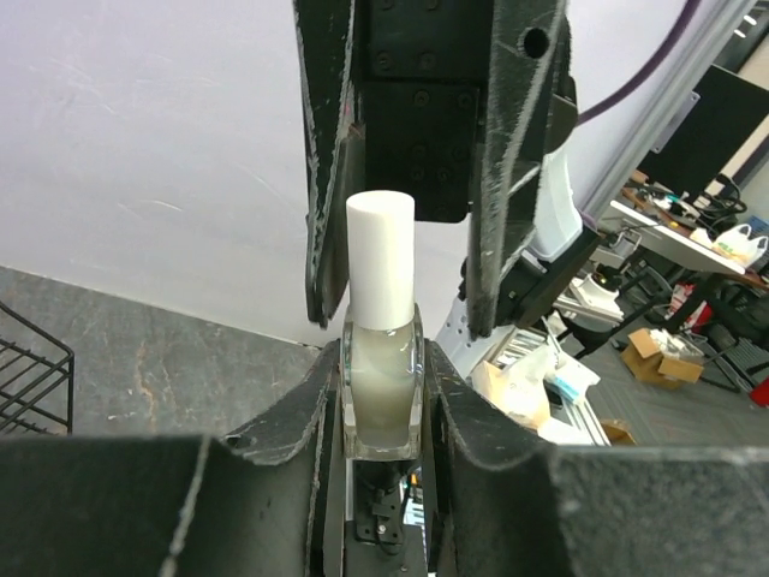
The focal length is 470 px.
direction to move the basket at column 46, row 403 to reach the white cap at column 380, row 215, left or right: right
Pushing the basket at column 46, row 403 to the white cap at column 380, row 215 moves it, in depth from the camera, closer
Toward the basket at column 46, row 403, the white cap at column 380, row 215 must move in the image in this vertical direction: down.
